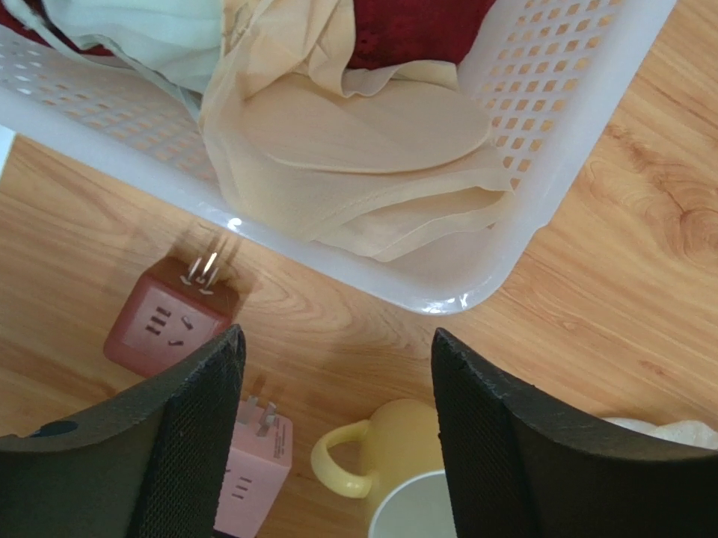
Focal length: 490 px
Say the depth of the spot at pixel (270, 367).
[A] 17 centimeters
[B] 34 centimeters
B
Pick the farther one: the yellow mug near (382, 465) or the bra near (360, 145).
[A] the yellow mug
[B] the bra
A
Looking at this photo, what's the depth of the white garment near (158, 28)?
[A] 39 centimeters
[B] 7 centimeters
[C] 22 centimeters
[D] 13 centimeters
C
